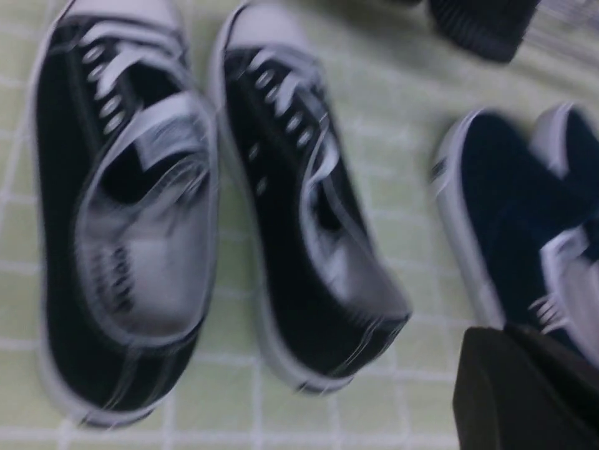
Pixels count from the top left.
distance camera the spot at pixel x=332, y=149
Use a full sentence. The estimated depth of the spot at pixel x=332, y=149 from the camera is 310 mm.
Say the depth of the spot at pixel x=540, y=297. Use a full sentence. The picture puts the spot at pixel x=540, y=297 at a depth of 397 mm.
Estimate the real-world distance between the spot at pixel x=177, y=284 and the spot at pixel x=34, y=374. Use a full sentence. The spot at pixel x=177, y=284 and the spot at pixel x=34, y=374 sit about 78 mm from each other.
Does the spot at pixel x=177, y=284 lie beyond 230 mm of the camera? yes
Camera-to-spot at pixel x=208, y=430 range? Use a full sentence. The picture puts the spot at pixel x=208, y=430 at a depth of 282 mm.
Compute the norm of the vector from the spot at pixel x=540, y=297 to the spot at pixel x=166, y=377. Use a full sentence. The spot at pixel x=540, y=297 and the spot at pixel x=166, y=377 sit about 279 mm from each other.
is the spot at pixel x=166, y=377 nearer to camera compared to the spot at pixel x=125, y=292 yes
